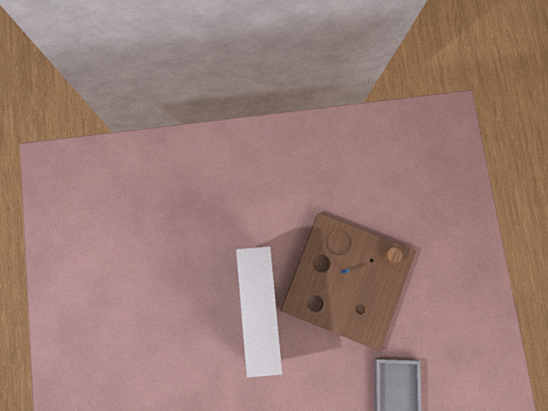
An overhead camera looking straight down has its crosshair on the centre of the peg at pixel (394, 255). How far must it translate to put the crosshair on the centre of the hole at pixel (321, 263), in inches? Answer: around 4.0 inches
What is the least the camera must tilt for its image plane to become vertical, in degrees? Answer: around 81°
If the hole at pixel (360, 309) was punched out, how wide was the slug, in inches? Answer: around 0.6 inches
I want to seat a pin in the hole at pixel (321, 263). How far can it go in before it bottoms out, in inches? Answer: around 0.4 inches
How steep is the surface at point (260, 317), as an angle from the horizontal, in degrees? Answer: around 0°
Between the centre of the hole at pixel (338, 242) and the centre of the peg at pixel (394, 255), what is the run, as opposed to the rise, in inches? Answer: around 3.1 inches
